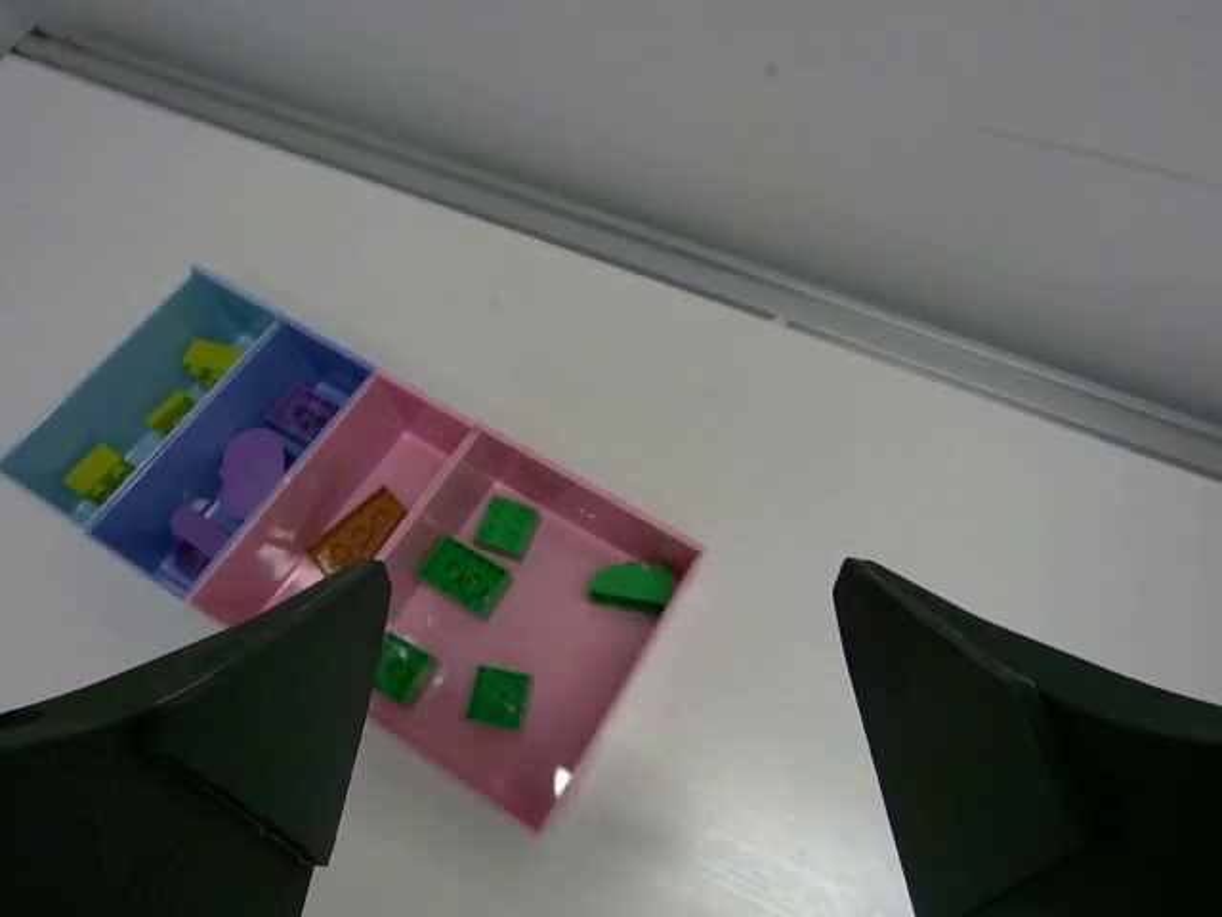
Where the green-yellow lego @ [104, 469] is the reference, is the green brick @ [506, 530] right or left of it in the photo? Right.
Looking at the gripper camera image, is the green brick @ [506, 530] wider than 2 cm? Yes.
